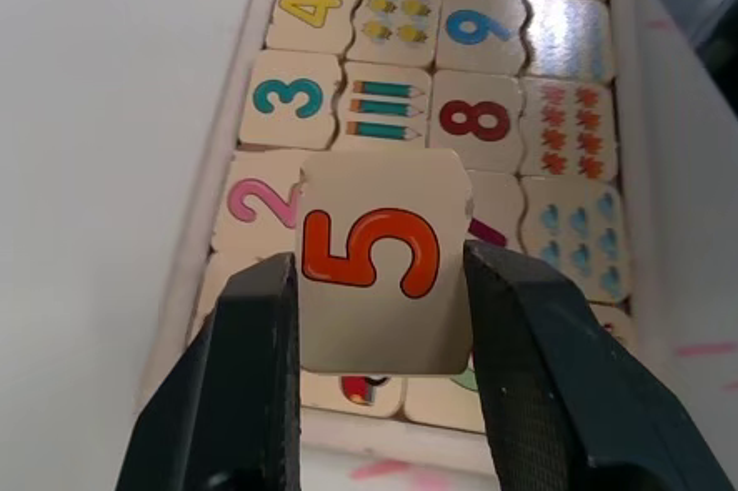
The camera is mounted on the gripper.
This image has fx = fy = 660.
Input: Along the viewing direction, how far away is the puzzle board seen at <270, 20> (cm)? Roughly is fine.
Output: 24 cm
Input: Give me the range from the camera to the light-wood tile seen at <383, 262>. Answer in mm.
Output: 100 mm
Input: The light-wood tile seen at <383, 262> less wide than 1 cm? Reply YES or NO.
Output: NO
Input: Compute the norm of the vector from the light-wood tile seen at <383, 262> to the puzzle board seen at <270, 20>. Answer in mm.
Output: 157 mm
